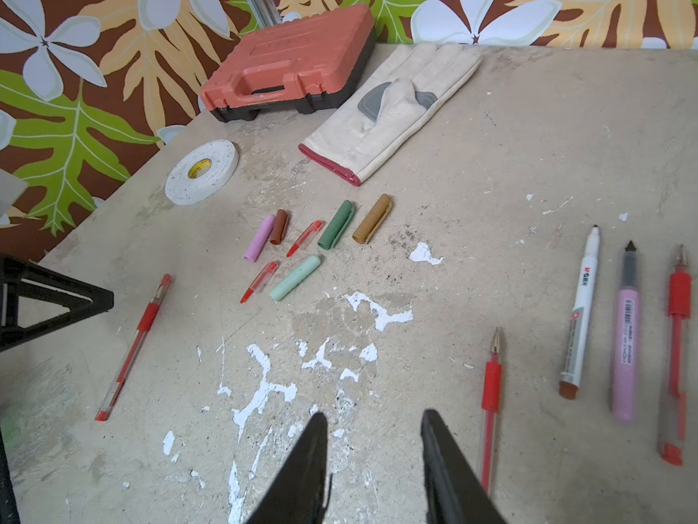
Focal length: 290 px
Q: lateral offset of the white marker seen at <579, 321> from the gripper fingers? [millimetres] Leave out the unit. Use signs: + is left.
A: -142
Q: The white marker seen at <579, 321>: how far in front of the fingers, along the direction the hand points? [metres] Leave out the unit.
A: 0.102
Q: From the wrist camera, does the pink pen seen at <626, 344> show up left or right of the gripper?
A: right
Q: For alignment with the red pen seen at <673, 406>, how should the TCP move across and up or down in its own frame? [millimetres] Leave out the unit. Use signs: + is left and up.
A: (-175, -59)
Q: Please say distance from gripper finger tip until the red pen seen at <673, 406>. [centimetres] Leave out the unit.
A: 19.3
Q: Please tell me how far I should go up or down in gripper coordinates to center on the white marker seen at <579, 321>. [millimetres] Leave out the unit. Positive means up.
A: -36
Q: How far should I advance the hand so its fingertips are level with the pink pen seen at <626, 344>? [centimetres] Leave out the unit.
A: 8.3
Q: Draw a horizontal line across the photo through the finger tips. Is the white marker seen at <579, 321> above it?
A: yes
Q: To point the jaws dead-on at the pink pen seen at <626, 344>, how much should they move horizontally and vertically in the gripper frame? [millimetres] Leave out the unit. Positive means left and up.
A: (-161, -39)
